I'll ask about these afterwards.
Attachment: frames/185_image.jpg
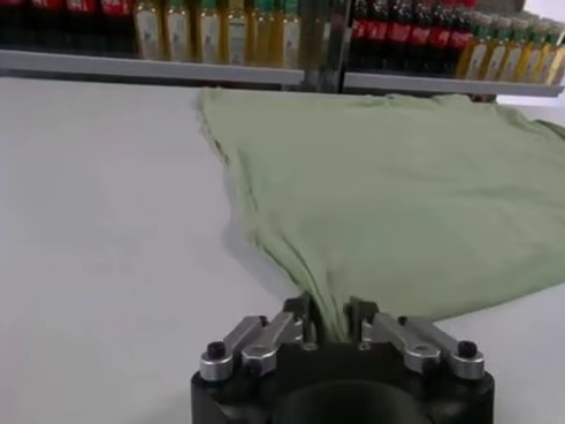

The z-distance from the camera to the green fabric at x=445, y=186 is 15 in.
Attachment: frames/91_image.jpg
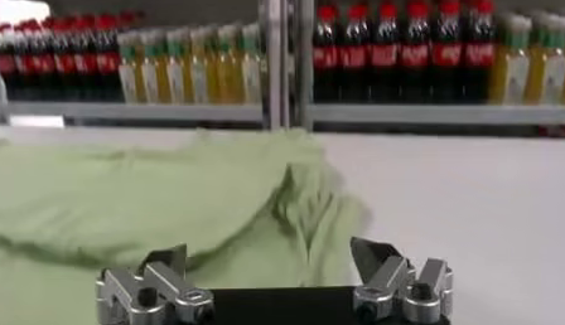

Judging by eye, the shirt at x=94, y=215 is 15 in from the camera.
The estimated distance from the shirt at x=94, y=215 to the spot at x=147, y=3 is 47 in.
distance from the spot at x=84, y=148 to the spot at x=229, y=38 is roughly 24 in
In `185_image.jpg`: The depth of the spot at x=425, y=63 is 46 in.
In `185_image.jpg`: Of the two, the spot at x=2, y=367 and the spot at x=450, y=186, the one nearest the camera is the spot at x=2, y=367.
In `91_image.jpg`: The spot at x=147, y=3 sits 54 in from the camera.
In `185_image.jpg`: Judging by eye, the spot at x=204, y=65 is 39 in from the camera.
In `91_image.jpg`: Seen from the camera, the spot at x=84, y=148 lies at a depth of 23 in.
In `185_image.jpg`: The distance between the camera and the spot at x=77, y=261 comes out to 10 in.
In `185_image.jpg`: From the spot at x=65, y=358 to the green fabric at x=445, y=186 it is 14 in.
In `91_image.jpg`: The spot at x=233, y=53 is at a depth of 43 in.
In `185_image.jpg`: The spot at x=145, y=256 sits 11 in from the camera.
